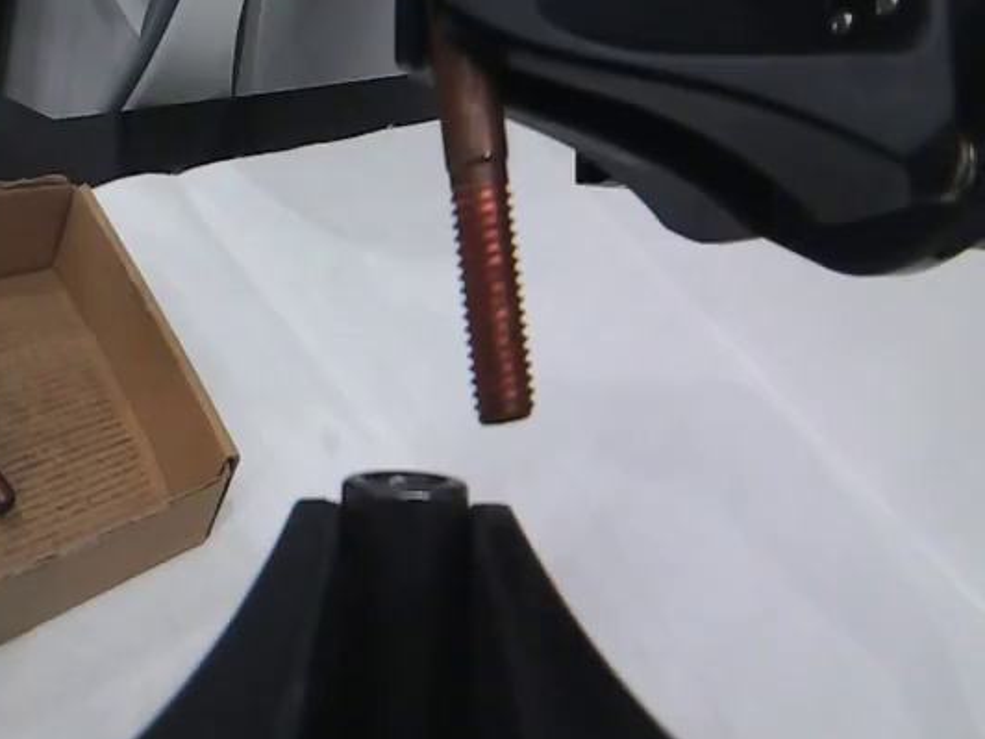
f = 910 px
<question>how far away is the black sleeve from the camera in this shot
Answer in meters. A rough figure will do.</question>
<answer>0.10 meters</answer>
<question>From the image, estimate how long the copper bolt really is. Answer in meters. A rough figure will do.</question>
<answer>0.05 meters</answer>
